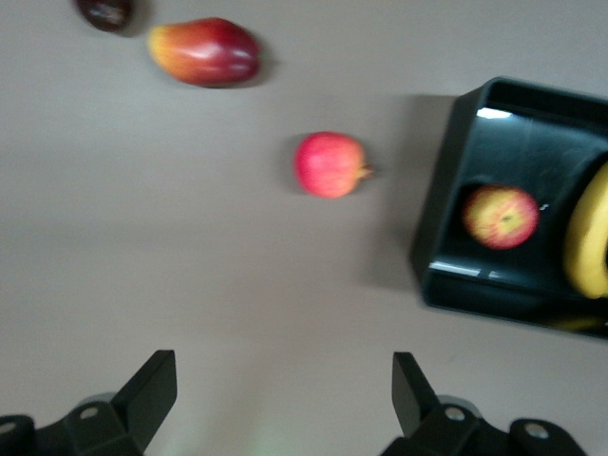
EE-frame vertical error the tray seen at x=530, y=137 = Up by 15.3 cm
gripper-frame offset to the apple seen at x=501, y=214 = Right by 22.6 cm, up by 6.0 cm and forward by 25.0 cm
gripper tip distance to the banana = 44.4 cm
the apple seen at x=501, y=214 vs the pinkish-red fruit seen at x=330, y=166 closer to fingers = The pinkish-red fruit
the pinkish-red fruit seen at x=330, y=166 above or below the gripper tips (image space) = Above
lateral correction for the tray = Right
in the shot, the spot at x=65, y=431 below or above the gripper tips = Below
